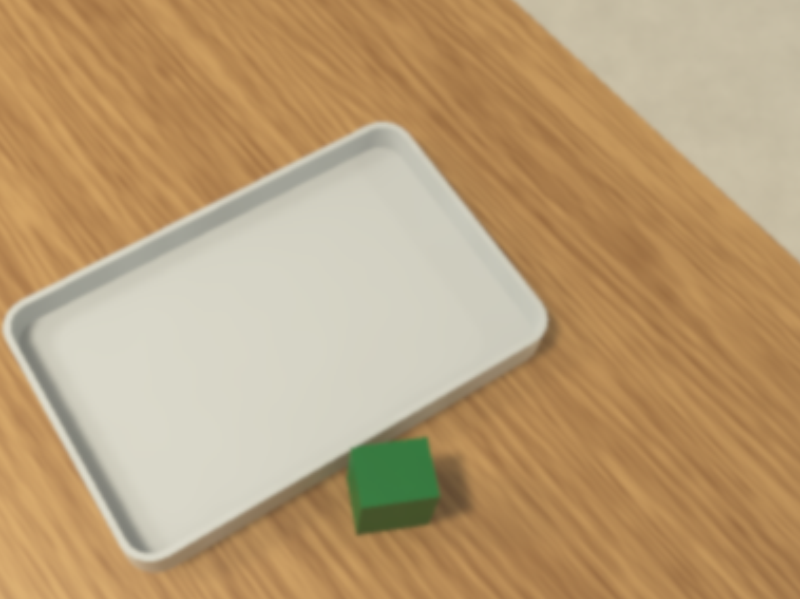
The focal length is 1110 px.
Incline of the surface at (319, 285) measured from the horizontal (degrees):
0 deg
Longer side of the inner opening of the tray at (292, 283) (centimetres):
26.1cm
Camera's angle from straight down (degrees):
28 deg
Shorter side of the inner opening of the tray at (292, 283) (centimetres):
16.4cm
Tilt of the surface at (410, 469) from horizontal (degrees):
0 deg
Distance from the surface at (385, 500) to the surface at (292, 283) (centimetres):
16.2cm
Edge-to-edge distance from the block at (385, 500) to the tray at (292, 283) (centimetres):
0.6cm
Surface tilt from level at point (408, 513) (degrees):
90 deg
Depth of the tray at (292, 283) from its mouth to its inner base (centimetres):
2.1cm
